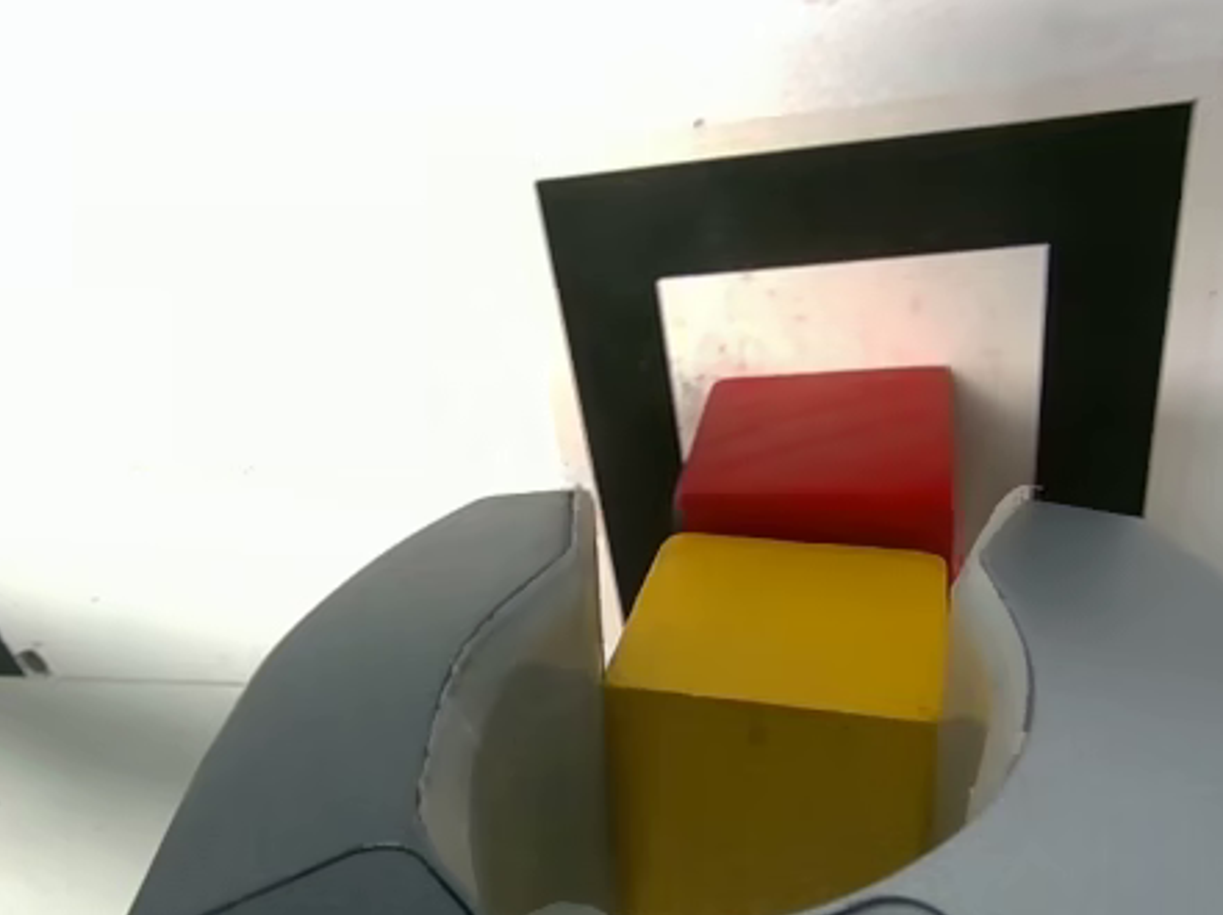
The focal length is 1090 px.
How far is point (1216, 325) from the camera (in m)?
0.164
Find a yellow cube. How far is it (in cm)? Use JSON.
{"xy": [711, 813], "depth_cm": 12.7}
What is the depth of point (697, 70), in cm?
16.1
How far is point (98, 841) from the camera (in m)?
0.327
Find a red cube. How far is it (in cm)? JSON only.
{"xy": [822, 458], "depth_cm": 15.8}
